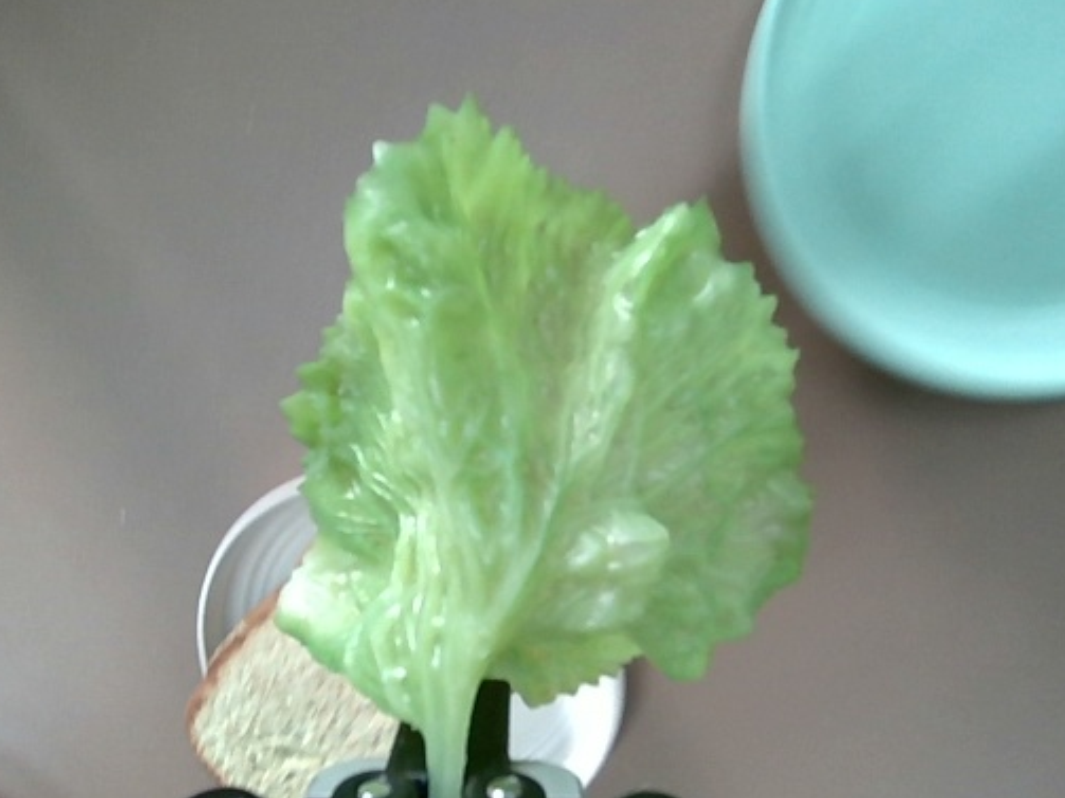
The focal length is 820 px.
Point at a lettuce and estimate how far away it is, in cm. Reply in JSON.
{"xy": [543, 418], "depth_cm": 13.4}
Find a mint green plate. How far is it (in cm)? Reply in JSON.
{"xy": [966, 89], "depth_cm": 27.9}
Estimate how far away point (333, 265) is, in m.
0.346
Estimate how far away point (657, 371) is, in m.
0.141
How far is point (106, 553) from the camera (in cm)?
41.5
